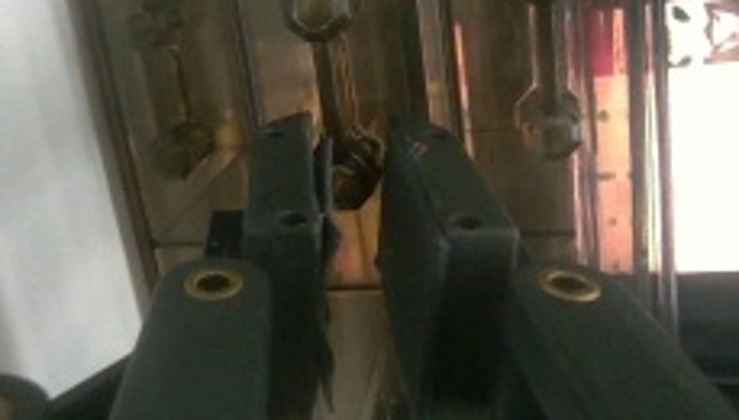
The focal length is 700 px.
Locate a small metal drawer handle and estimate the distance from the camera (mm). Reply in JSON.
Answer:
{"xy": [334, 82], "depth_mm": 106}

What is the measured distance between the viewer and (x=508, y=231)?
0.248 ft

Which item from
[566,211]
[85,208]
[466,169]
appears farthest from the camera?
[85,208]

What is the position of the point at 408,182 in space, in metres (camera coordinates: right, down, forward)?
(0.004, -0.003, 0.087)

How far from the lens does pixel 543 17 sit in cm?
11.6

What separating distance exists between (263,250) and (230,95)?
5.2 centimetres

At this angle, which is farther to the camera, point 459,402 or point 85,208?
point 85,208

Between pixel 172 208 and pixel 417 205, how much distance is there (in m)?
0.07

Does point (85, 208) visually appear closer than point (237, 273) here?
No

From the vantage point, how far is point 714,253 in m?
1.76

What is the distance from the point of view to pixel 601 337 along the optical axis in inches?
2.64

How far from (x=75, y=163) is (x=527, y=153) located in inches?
3.24

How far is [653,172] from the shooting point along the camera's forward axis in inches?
4.63

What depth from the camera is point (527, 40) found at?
0.386 ft

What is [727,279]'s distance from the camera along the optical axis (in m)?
2.03

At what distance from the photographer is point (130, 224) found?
0.467 feet

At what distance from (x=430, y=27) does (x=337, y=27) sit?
0.65 inches

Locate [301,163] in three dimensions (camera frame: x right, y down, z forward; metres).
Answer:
(-0.009, -0.006, 0.089)
